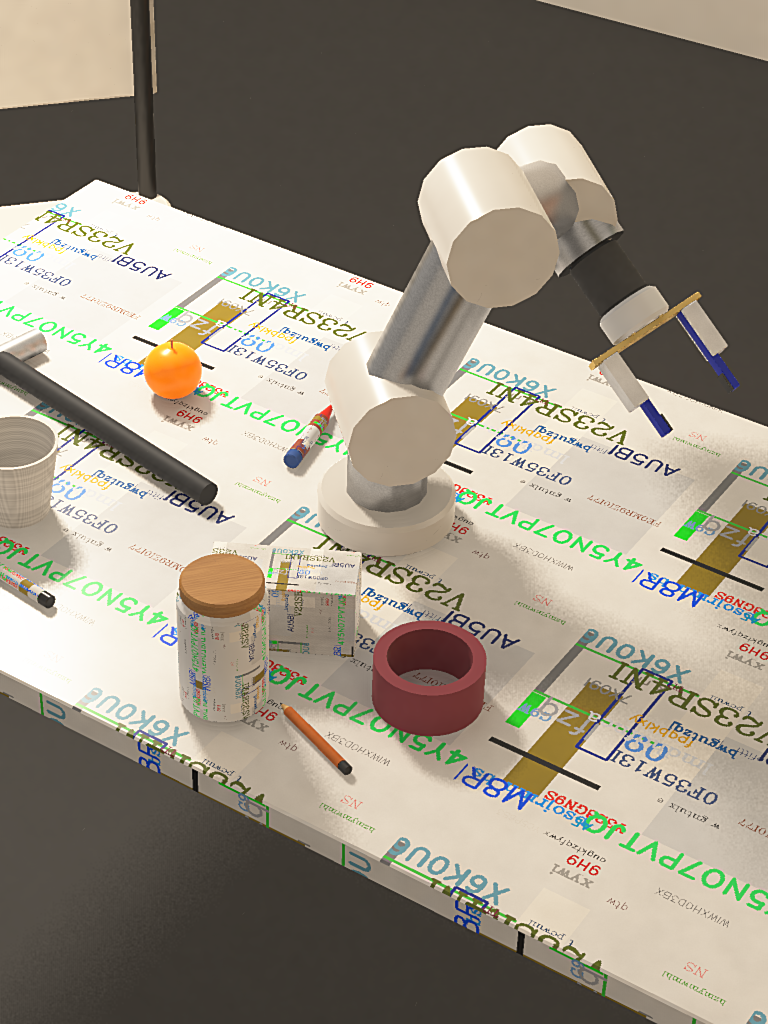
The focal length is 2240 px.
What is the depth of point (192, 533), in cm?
216.6
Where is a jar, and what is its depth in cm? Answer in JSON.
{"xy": [223, 637], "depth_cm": 188.8}
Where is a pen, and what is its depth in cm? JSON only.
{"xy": [317, 740], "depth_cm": 192.9}
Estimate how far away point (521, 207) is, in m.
1.950
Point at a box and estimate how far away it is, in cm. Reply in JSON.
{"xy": [308, 596], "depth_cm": 198.9}
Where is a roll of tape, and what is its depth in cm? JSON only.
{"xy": [428, 701], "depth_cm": 192.4}
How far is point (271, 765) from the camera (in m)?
1.915
